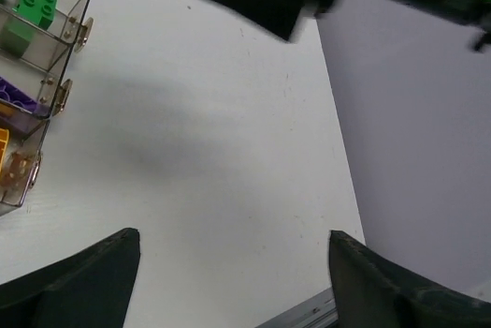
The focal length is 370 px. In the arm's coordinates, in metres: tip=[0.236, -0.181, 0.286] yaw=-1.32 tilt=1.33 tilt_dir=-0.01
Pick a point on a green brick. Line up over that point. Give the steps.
Green brick: pixel (37, 5)
Going straight down, the gripper lands at: (18, 281)
Error right in the picture ~ -0.046 m, ignoring height (the point only appears right of the landing spot because of the viewpoint)
Error up in the picture ~ 0.249 m
Picture right, in the arm's axes = (cos(yaw), sin(yaw)) = (cos(-1.32), sin(-1.32)) = (0.248, -0.969)
Picture up, in the arm's axes = (-sin(yaw), cos(yaw)) = (0.969, 0.248)
Move = error right * picture right + error up * picture up = -0.046 * (0.248, -0.969) + 0.249 * (0.969, 0.248) = (0.230, 0.106) m
Goal = tip + move = (0.236, -0.181) + (0.230, 0.106) = (0.466, -0.075) m
Distance to move = sqrt(0.230**2 + 0.106**2) = 0.253 m
Lined up before moving (within 0.02 m)? 0.253 >= 0.02, so no
